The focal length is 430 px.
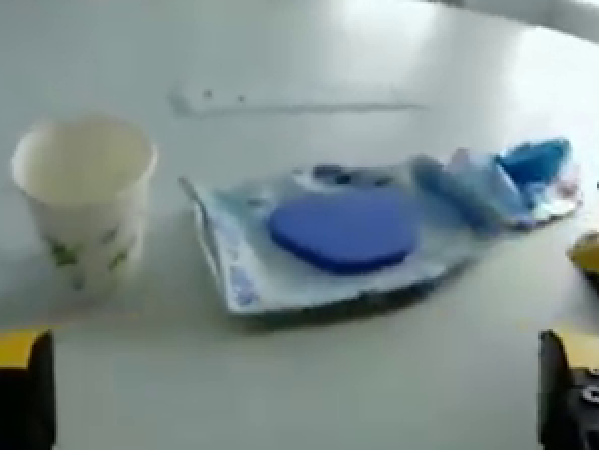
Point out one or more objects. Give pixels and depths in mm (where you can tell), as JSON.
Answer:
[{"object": "blue disc", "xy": [335, 239], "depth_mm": 268}, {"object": "paper cup", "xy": [83, 200]}]

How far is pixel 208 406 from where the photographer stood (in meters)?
0.186

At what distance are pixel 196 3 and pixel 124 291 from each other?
0.597 meters

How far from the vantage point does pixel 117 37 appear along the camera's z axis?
478mm

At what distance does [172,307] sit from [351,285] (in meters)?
0.100

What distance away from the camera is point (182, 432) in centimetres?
17.3

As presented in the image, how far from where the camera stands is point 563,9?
1893 mm

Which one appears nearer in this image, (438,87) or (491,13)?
(438,87)

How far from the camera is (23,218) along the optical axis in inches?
9.33

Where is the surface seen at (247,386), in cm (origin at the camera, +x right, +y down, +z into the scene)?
(-2.5, 7.9, 19.8)

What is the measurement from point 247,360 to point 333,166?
182 millimetres

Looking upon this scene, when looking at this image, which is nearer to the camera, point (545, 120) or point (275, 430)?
point (275, 430)

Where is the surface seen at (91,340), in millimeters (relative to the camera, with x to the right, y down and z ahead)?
(-104, 62, 195)

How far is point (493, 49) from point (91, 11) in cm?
79.3

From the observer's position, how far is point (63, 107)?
0.338 m

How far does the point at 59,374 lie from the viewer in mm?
176

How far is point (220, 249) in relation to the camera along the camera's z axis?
0.238 meters

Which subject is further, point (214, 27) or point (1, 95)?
point (214, 27)
